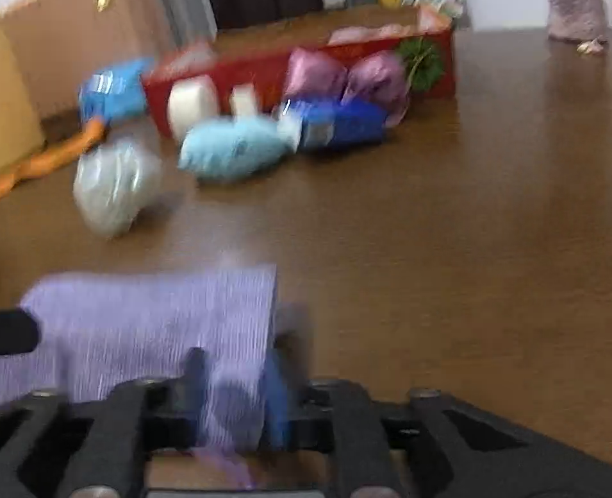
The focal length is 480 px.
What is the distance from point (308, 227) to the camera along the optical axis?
294 millimetres

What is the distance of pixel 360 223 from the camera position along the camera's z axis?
28.7 cm

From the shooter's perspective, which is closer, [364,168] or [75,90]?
[364,168]

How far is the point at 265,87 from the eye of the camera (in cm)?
45.5

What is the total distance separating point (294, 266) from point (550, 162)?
204mm

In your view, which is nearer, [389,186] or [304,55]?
[389,186]

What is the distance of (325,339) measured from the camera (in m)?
0.213

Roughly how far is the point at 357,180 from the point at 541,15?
125.0cm

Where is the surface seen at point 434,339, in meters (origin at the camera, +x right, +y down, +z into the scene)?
(0.057, 0.039, 0.201)

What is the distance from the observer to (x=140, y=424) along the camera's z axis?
0.247 feet

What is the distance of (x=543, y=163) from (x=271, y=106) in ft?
0.892

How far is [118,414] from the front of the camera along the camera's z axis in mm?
77

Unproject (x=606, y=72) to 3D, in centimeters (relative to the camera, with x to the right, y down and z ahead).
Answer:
(37.4, -20.8, 46.6)

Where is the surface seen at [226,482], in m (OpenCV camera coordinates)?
(-0.026, 0.083, 0.153)

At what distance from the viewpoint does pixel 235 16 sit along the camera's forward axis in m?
4.533

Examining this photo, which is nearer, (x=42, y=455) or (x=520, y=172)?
(x=42, y=455)

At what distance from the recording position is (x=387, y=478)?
6.3cm

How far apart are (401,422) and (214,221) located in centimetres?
25.5

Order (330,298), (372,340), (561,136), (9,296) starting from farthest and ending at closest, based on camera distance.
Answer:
(561,136) > (9,296) > (330,298) > (372,340)

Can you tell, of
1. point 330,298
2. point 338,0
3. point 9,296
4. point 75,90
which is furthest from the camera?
point 338,0

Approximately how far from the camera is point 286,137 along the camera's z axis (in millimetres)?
375

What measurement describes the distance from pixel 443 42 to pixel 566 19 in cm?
36.1

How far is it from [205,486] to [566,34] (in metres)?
0.754
